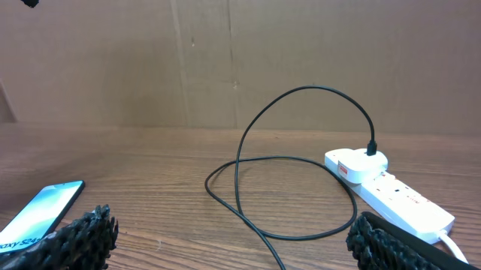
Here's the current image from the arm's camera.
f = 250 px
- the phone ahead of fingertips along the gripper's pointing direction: 0.214 meters
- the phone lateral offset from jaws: 0.315 meters left
